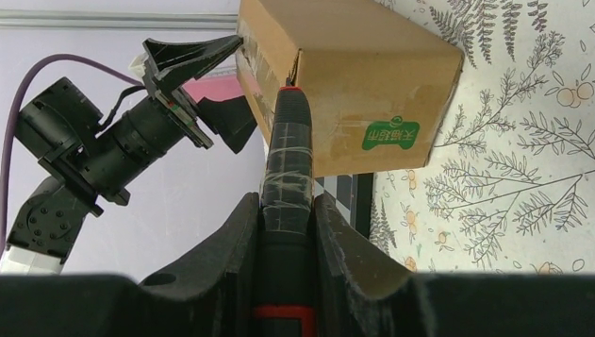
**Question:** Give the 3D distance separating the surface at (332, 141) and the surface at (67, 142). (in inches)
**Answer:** 10.4

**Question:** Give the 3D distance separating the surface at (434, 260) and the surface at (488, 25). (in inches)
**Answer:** 7.0

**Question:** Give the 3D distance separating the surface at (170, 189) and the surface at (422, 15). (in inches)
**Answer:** 28.6

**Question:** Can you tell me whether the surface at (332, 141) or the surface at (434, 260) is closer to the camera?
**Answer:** surface at (332, 141)

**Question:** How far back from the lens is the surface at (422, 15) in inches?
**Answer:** 12.2

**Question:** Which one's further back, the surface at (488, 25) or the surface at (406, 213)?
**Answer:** surface at (406, 213)

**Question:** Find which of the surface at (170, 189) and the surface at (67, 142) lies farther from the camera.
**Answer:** surface at (170, 189)

